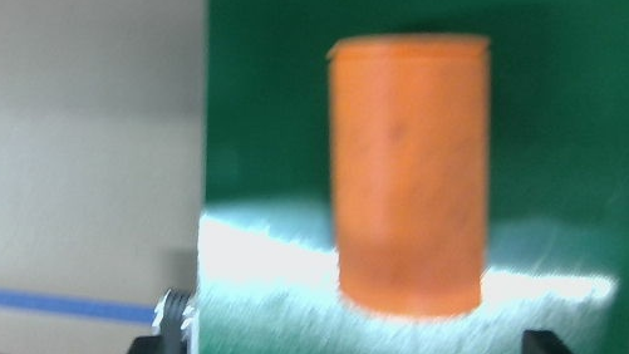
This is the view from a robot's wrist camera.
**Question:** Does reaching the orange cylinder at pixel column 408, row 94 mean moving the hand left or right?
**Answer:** right

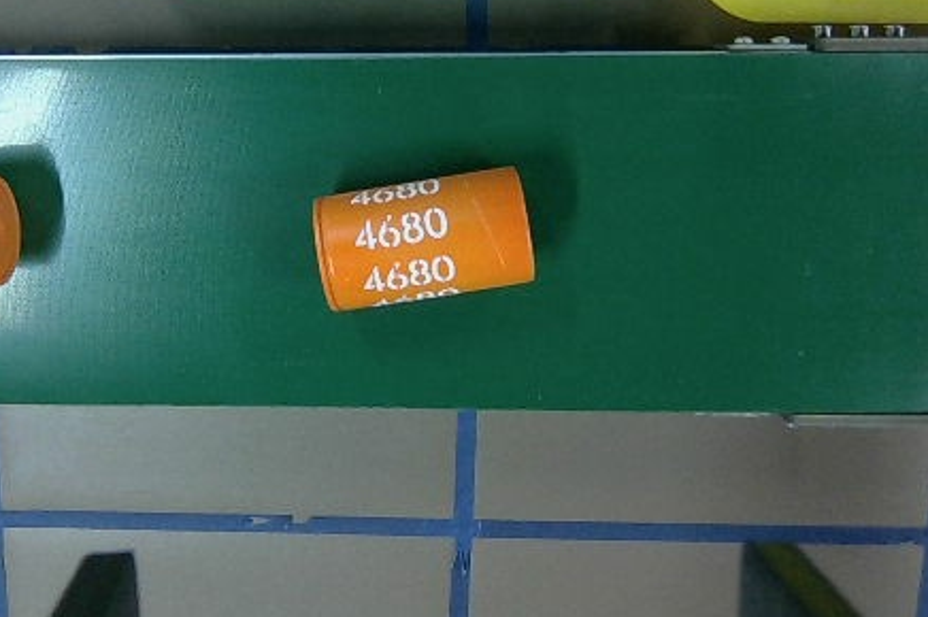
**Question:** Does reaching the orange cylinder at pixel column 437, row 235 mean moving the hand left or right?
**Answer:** right

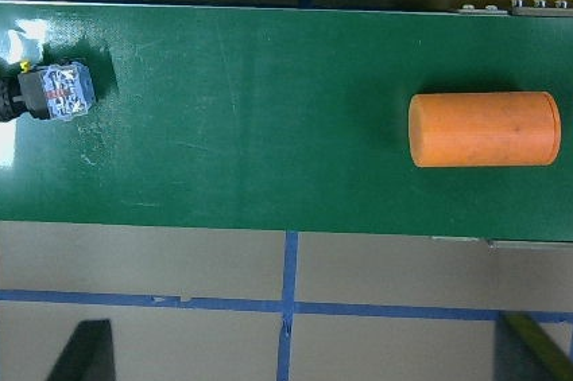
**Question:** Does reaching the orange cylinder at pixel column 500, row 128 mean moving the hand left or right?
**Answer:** right

